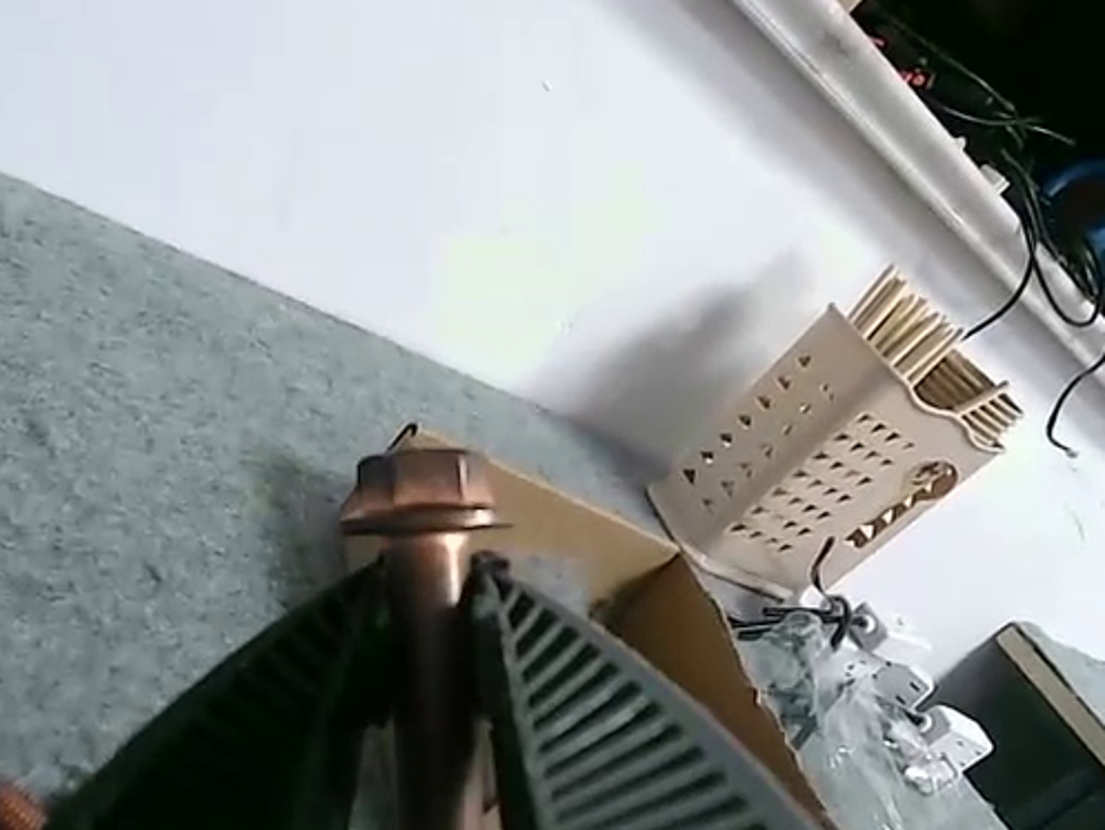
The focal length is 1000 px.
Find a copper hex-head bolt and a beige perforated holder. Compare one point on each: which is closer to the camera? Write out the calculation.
Copper hex-head bolt: pixel (423, 501), depth ≈ 10.9 cm
Beige perforated holder: pixel (832, 448), depth ≈ 55.9 cm
Comparison: 10.9 < 55.9
Closer to the camera: copper hex-head bolt
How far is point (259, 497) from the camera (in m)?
0.353
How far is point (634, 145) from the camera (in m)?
0.525
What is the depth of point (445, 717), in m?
0.112
